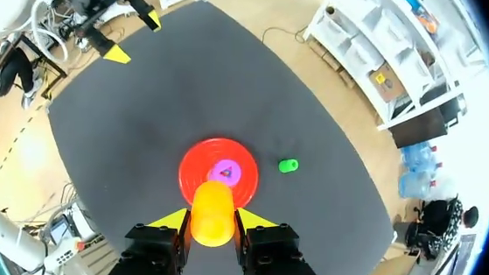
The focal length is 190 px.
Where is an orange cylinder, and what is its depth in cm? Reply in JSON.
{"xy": [212, 214], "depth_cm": 10.2}
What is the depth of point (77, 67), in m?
1.26
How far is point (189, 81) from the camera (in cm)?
44.6
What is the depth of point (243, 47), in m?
0.47
